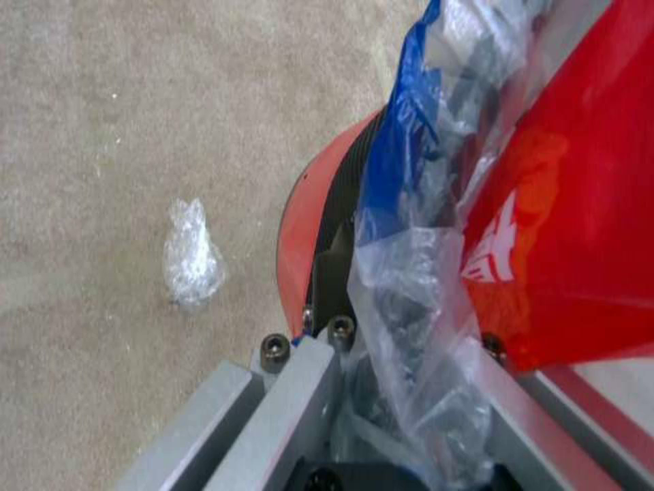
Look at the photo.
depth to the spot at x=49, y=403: 37.4 cm.
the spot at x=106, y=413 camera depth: 39.3 cm.
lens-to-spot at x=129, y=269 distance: 44.4 cm.
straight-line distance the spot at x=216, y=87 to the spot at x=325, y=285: 55.2 cm.
